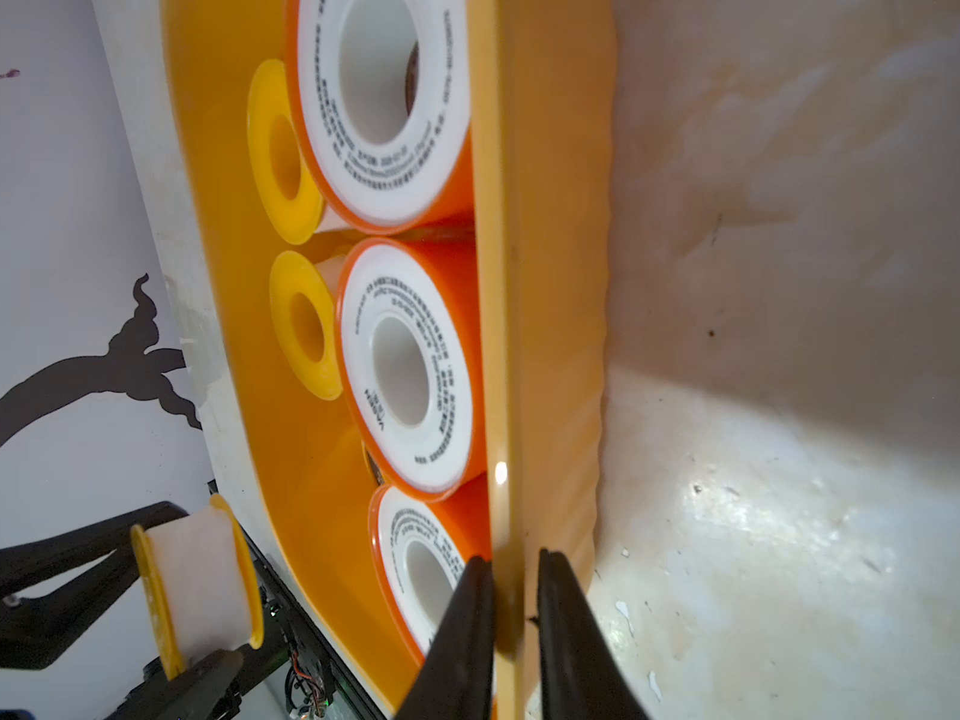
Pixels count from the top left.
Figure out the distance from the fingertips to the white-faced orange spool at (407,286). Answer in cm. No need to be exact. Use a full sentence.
From the end effector fingertips to the white-faced orange spool at (407,286) it is 7 cm.
